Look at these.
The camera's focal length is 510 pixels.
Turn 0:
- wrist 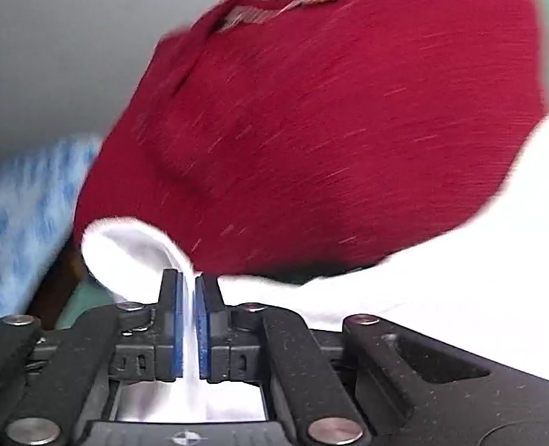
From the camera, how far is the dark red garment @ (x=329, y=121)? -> Approximately 0.202 m
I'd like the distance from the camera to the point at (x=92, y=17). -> Approximately 0.436 m
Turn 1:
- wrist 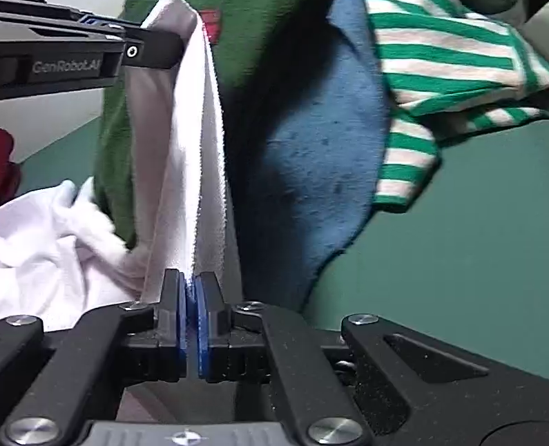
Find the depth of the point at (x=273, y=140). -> Approximately 0.283 m
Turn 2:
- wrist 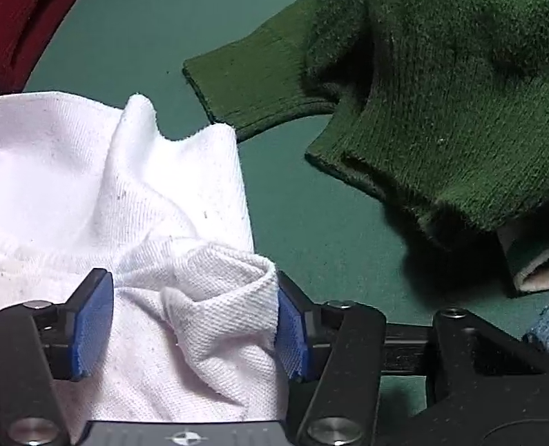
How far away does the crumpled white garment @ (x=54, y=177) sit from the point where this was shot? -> Approximately 0.178 m
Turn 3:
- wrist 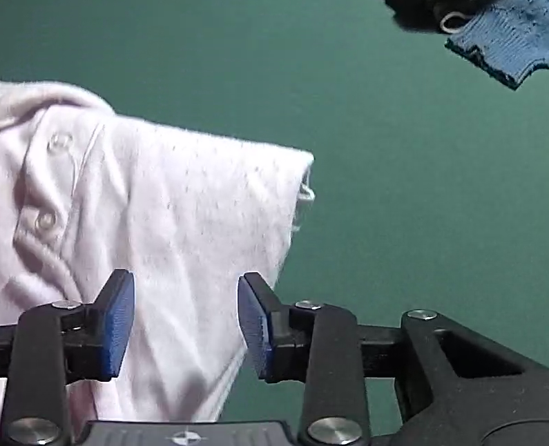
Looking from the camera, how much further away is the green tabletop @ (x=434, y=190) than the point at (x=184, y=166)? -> Approximately 0.059 m
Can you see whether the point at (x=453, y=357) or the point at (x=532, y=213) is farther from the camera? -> The point at (x=532, y=213)
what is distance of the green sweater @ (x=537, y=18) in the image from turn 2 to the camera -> Approximately 0.111 m
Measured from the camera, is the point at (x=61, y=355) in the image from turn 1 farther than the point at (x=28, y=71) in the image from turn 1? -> No
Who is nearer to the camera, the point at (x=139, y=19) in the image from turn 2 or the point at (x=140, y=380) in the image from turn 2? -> The point at (x=140, y=380) in the image from turn 2
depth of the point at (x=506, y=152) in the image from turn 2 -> Approximately 0.121 m
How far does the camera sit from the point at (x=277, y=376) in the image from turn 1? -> Approximately 0.077 m
